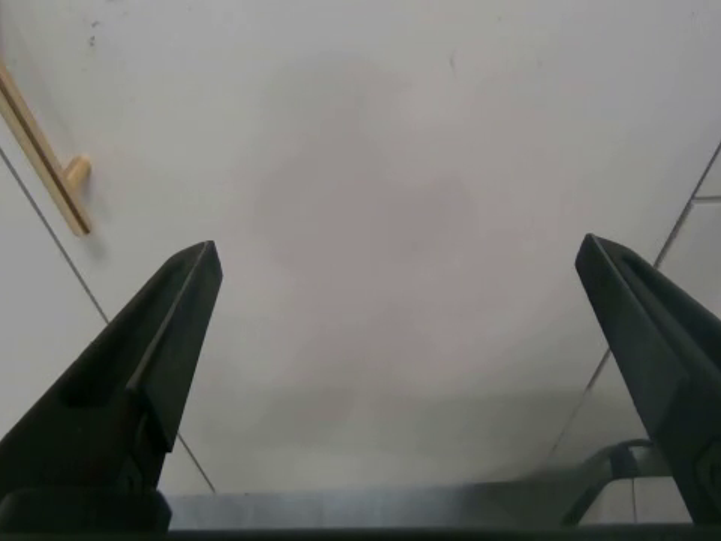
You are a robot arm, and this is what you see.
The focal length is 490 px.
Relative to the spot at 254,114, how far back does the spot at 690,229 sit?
7.0 cm farther.
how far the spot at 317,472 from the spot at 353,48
It comes to 49.2 cm.
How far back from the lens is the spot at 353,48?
Around 21.3 cm.
